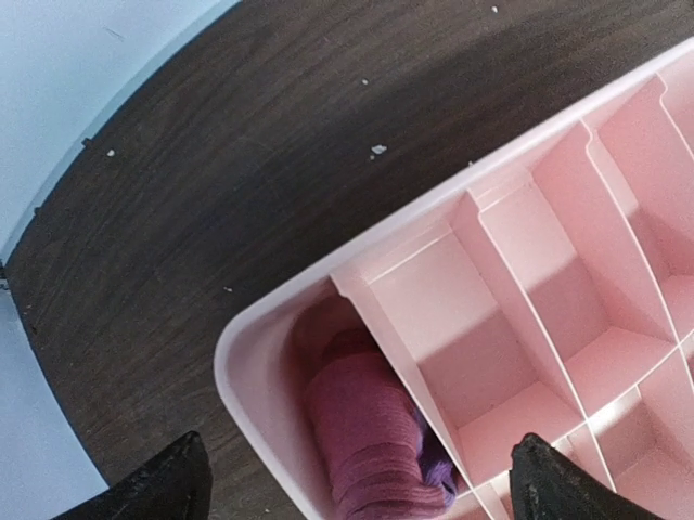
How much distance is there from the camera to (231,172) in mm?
224

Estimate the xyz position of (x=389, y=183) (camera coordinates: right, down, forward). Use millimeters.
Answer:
(20, -52, 210)

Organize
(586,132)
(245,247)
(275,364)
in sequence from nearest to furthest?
(586,132) < (275,364) < (245,247)

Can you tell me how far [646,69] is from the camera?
11.0 cm

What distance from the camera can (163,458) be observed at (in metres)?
0.075

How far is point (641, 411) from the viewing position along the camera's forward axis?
18.4cm

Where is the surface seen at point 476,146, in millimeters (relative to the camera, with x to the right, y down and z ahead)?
(72, -75, 203)

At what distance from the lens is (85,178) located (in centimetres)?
24.5

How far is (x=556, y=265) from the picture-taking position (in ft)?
0.635

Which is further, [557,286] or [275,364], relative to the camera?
[557,286]

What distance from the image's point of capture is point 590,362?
6.76 inches

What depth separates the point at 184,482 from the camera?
81 millimetres

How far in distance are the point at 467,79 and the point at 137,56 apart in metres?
0.261

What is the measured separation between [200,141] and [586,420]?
279 millimetres

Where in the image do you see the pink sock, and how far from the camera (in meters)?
(369, 433), 0.132 meters

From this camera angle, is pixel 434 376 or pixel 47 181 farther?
pixel 47 181

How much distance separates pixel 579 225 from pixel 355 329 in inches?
5.49

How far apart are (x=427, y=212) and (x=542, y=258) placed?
0.354 ft
